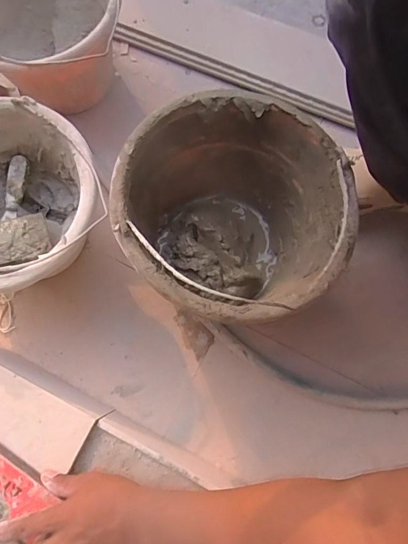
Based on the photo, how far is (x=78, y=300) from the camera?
58.8cm

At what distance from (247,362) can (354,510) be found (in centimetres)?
30.9

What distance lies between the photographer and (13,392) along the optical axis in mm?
459

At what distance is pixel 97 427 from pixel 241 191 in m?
0.402

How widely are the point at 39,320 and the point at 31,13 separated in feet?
1.618

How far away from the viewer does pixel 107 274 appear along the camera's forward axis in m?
0.598

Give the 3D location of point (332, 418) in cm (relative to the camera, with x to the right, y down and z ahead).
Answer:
(18.4, 20.9, 55.5)

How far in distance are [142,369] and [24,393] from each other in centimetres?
16.5

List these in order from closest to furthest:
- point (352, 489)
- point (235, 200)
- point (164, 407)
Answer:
1. point (352, 489)
2. point (164, 407)
3. point (235, 200)

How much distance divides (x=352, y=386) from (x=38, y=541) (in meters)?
0.438

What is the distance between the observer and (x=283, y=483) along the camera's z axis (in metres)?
0.334

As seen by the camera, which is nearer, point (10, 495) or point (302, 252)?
point (10, 495)

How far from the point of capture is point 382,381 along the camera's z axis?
0.567 m

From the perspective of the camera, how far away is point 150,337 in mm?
582

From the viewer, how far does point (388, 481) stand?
11.14 inches

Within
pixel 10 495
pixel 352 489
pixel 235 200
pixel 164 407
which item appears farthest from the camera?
pixel 235 200

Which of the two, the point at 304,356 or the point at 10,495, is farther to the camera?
the point at 304,356

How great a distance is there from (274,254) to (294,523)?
1.186 ft

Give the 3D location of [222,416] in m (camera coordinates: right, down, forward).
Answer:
(0.027, 0.206, 0.553)

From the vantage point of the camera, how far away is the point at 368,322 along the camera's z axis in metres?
0.598

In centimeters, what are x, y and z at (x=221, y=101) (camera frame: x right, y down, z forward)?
(2.1, -20.8, 46.8)

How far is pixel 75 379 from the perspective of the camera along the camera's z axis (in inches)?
21.90

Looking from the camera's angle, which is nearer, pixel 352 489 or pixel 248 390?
pixel 352 489
